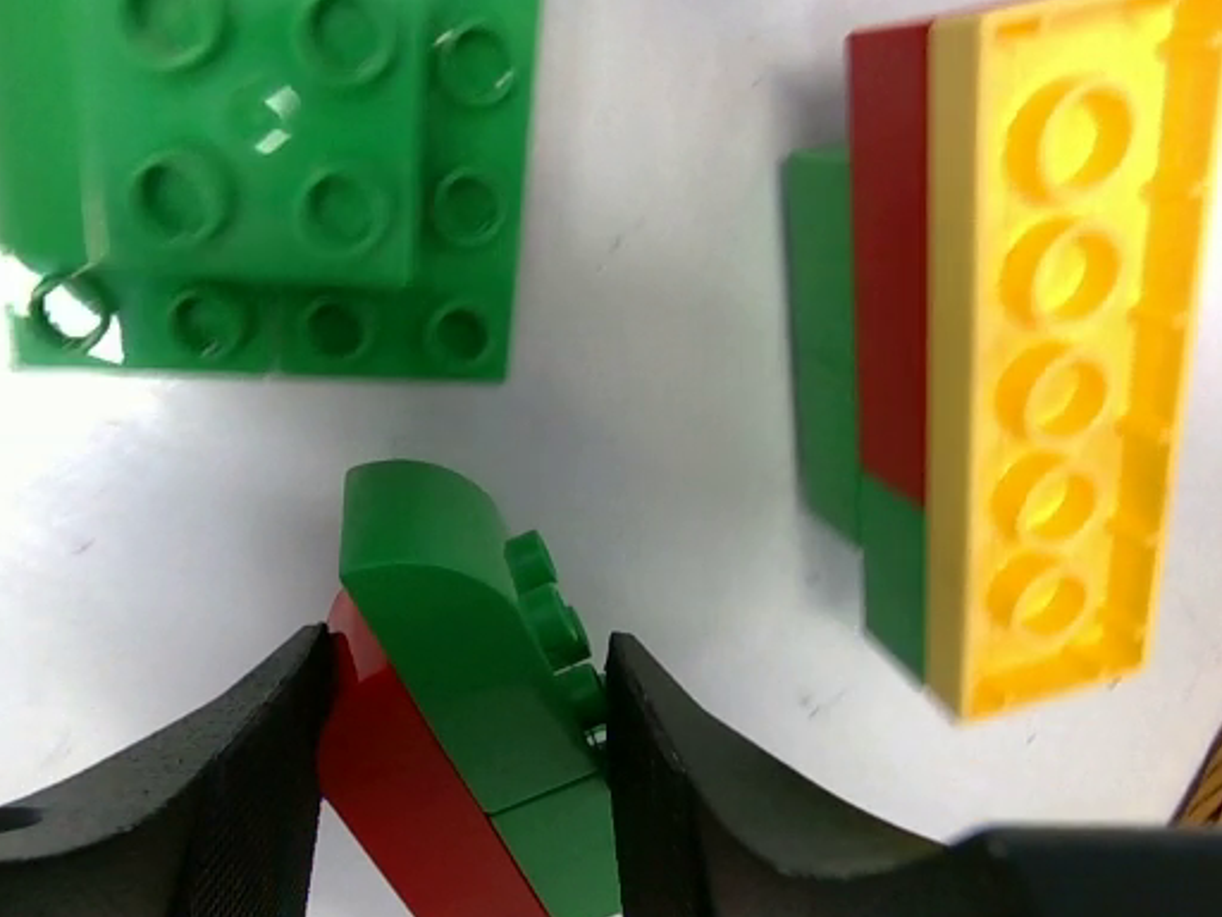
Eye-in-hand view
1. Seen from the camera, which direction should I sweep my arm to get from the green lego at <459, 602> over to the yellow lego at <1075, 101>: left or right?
Right.
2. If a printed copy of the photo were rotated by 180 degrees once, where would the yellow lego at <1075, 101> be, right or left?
Left.
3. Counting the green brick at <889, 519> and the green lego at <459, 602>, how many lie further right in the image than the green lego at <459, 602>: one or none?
One.
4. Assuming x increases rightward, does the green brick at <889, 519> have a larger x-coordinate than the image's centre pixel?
Yes.
